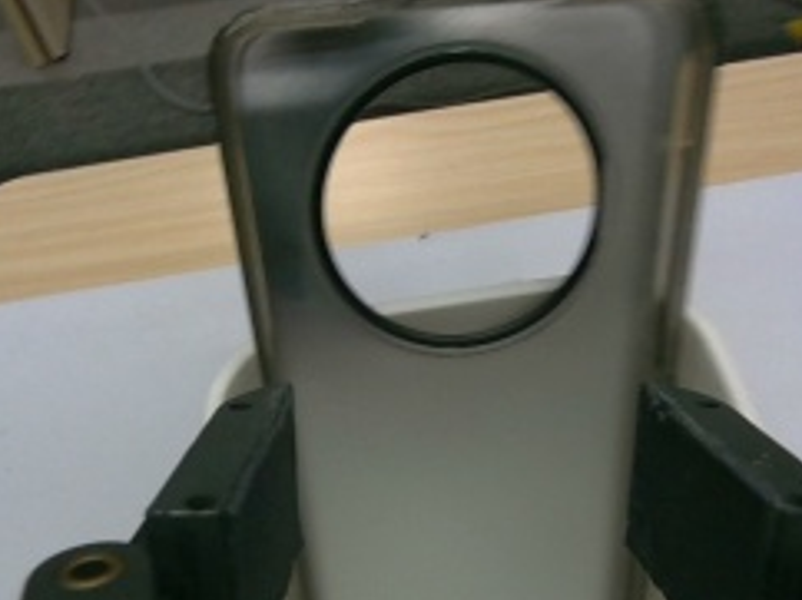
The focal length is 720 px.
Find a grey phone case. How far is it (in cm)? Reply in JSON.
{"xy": [468, 575], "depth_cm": 16.5}
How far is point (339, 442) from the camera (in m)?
0.147
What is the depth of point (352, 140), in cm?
34.6
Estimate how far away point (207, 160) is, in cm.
34.3
